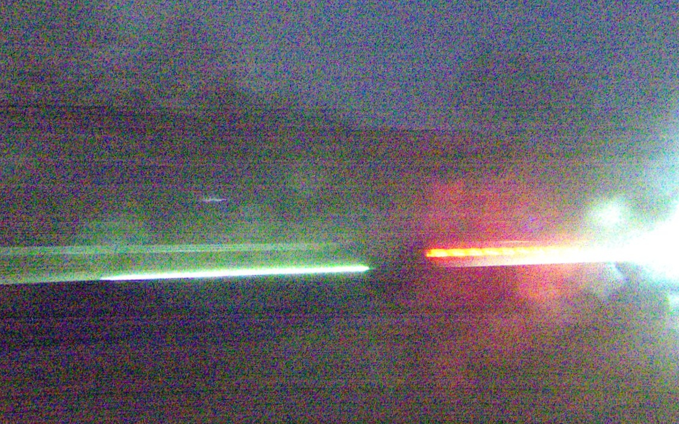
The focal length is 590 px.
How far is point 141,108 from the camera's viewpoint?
110 feet

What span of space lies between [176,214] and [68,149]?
7308 mm

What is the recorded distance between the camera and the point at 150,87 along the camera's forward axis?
3044 centimetres

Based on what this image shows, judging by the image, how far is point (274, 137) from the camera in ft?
120

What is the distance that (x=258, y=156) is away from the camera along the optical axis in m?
36.1

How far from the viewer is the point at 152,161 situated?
33.8 metres

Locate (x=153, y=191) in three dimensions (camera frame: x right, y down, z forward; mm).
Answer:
(-9253, -992, 30961)

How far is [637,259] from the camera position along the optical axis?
6557 mm

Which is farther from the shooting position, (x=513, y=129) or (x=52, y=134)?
(x=513, y=129)

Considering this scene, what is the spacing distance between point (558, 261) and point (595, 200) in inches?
1603

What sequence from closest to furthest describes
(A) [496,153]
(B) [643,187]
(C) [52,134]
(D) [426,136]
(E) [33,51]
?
(C) [52,134] → (E) [33,51] → (D) [426,136] → (A) [496,153] → (B) [643,187]

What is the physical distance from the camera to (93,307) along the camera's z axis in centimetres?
419

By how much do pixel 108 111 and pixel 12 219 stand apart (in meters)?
8.73

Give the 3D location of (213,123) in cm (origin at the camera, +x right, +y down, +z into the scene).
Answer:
(-715, -489, 3509)

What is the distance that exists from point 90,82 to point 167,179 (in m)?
9.02

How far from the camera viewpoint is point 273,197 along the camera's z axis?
107ft

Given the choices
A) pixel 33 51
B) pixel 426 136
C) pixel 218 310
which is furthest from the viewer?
pixel 426 136

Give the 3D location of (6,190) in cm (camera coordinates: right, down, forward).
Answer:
(-1473, -94, 2819)

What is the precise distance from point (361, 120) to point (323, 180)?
528cm

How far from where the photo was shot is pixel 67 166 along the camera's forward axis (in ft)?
102

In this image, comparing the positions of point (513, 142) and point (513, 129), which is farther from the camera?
point (513, 129)

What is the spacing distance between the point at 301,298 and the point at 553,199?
40.3 meters

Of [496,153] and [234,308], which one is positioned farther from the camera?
[496,153]
